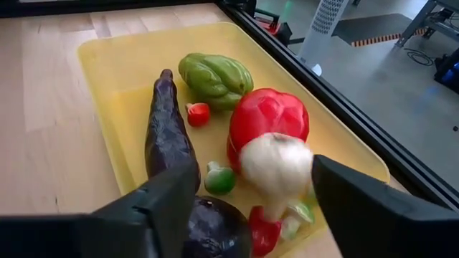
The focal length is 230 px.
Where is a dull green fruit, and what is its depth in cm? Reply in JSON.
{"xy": [217, 78], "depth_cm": 24.7}
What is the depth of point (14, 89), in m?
0.272
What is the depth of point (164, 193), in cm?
7.0
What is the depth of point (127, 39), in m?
0.259
